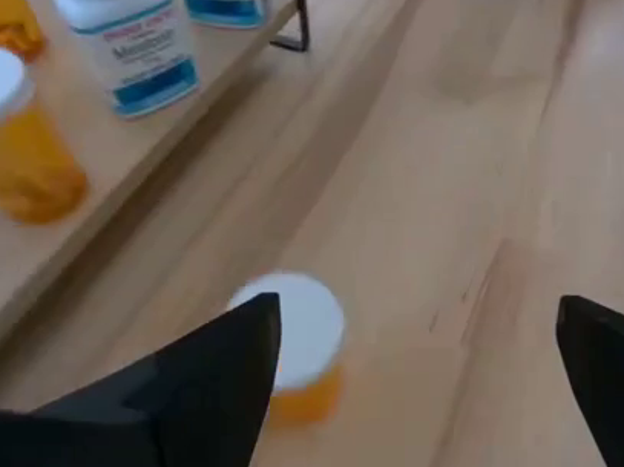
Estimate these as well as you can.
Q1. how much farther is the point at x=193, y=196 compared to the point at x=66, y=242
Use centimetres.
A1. 6.9

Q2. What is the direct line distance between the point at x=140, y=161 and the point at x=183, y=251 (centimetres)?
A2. 5.4

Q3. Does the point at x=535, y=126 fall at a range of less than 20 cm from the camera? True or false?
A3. False.

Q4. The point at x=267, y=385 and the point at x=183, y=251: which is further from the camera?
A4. point at x=183, y=251

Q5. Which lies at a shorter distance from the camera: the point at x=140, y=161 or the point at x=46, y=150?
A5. point at x=46, y=150

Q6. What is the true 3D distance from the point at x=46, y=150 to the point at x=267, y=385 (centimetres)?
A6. 17.9

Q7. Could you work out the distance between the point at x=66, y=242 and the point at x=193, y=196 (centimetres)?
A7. 8.5

